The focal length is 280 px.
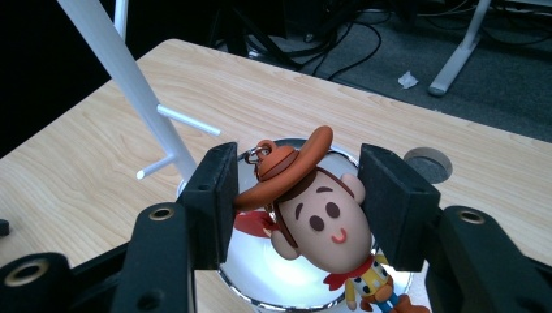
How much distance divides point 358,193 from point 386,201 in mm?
14

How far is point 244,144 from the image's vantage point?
0.38m

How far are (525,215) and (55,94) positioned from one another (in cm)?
93.8

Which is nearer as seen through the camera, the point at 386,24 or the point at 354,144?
the point at 354,144

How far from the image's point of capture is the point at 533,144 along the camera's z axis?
12.01 inches

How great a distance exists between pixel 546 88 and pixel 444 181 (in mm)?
1319

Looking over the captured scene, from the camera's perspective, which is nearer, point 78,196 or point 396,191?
point 396,191

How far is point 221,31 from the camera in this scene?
143.5 cm

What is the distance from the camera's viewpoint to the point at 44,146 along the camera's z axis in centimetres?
44.2

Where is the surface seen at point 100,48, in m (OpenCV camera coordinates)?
(-0.112, -0.069, 0.180)

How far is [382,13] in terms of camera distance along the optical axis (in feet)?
5.53

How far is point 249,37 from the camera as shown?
5.272 ft

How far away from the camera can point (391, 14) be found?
1.66 m

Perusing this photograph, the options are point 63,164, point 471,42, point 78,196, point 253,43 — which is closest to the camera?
point 78,196

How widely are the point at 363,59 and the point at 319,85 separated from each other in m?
1.17

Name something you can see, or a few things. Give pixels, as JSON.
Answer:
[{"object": "bowl", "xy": [274, 279]}, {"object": "cowboy figure keychain", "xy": [319, 221]}]

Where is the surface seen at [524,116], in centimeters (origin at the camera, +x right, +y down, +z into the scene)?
(97.2, -15.4, 109.8)

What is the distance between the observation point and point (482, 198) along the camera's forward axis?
0.28 meters
